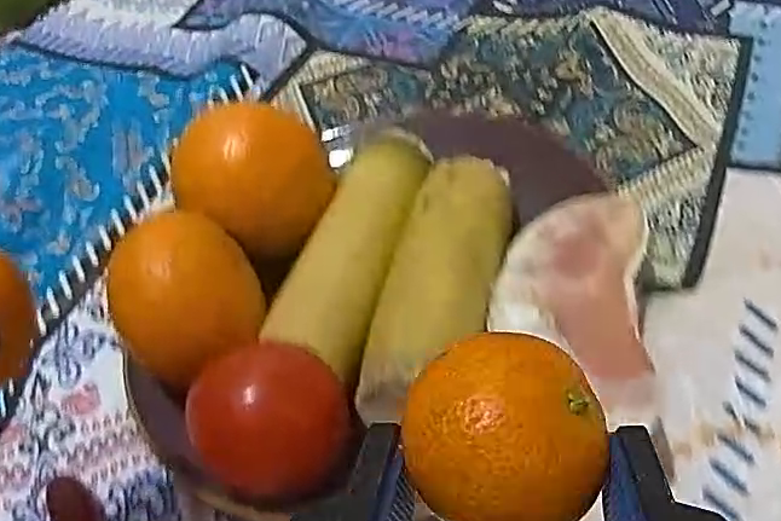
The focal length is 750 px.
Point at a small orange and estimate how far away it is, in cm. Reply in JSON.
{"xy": [505, 436], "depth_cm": 10.4}
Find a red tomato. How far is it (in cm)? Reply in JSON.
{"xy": [270, 420], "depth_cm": 19.8}
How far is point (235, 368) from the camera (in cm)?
20.5
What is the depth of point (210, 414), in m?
0.20
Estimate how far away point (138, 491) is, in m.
0.23
